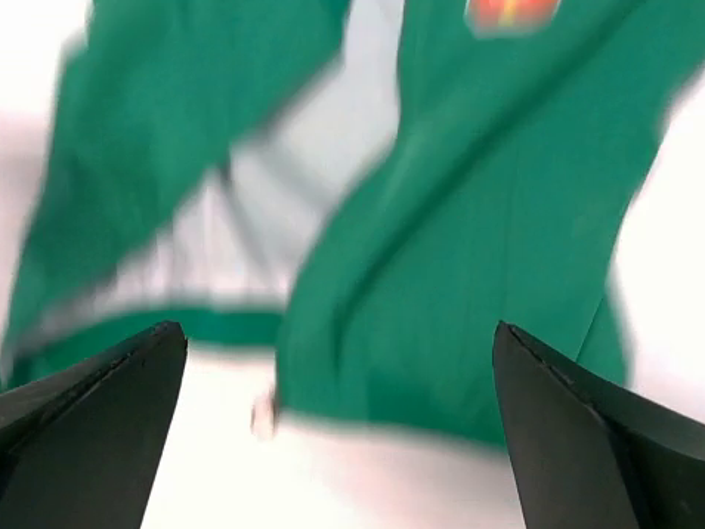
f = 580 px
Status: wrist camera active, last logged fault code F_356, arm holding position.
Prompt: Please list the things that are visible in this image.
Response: Green garment, white surface, two dark gripper fingers.

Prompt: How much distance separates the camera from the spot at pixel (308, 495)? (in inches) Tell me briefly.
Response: Roughly 15.5 inches.

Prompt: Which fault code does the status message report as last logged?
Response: The last logged fault code is F_356.

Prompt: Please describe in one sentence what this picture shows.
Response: The picture shows a blurry view of a green garment with a pale inner side, lying on a white surface, with two dark gripper fingers at the lower edge.

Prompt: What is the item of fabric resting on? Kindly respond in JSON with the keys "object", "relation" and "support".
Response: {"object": "green garment", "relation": "on", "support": "white surface"}

